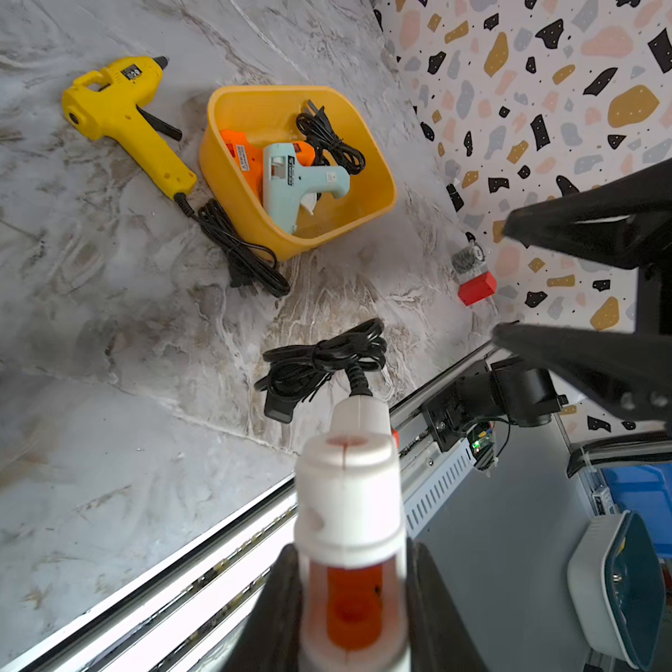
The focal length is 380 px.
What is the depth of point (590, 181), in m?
0.671
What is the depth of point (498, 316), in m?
0.758
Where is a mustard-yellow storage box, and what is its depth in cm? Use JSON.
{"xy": [225, 174], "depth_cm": 35.4}
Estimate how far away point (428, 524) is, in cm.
47.7
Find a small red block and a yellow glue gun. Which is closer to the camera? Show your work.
Small red block: pixel (476, 287), depth ≈ 64.7 cm
Yellow glue gun: pixel (127, 111), depth ≈ 33.0 cm
Comparison: 33.0 < 64.7
Closer: yellow glue gun
